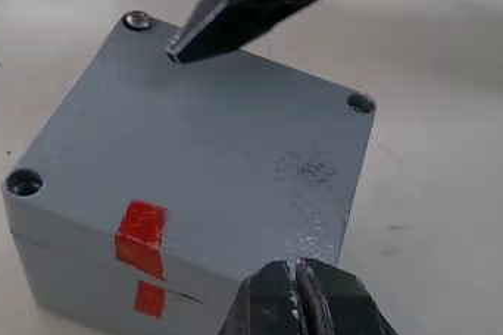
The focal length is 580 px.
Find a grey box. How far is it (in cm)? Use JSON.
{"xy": [240, 146], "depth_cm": 14.6}
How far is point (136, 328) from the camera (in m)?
0.160
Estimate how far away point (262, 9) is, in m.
0.144
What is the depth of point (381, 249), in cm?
20.9
